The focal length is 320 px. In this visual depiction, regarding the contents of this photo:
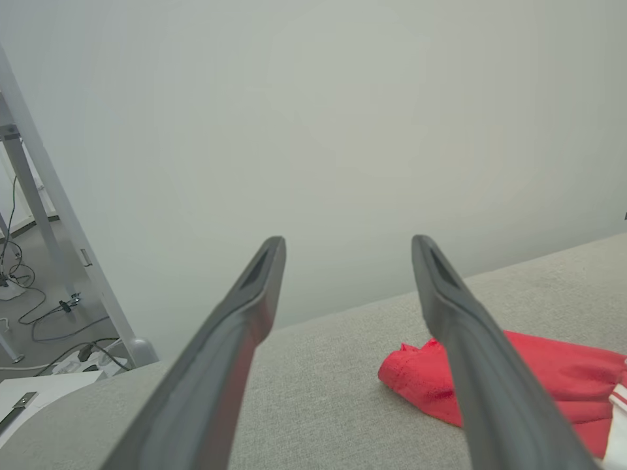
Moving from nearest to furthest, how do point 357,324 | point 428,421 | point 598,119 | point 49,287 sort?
point 428,421 < point 357,324 < point 598,119 < point 49,287

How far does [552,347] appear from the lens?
0.289 meters

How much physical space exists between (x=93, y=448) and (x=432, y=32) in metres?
0.703

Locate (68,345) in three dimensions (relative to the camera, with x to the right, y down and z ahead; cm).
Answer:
(-84.4, 38.3, 113.7)

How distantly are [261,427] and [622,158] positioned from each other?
865 mm

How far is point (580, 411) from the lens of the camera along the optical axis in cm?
22.7

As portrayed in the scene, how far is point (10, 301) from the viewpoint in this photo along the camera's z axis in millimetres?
1519

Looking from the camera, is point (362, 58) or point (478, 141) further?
point (478, 141)

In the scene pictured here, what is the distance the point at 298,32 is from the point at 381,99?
0.552 ft

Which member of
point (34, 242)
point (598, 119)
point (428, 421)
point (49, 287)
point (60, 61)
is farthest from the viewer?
point (34, 242)

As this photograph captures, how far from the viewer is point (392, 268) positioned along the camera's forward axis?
0.670 m

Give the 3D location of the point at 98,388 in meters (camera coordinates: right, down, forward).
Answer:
(-0.271, 0.194, 0.416)

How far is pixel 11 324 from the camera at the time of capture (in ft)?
4.319

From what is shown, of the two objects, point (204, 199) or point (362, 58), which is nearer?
point (362, 58)

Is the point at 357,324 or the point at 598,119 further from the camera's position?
the point at 598,119

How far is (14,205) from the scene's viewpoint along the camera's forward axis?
2293 millimetres

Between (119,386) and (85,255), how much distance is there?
0.292 meters

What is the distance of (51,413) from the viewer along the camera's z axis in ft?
1.302

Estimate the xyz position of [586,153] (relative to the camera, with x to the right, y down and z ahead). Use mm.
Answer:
(572, -171, 611)

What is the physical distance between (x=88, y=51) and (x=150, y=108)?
110 millimetres

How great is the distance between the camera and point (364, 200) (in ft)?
1.975

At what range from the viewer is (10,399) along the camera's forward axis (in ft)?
2.236

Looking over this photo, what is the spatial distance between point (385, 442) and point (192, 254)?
470 mm
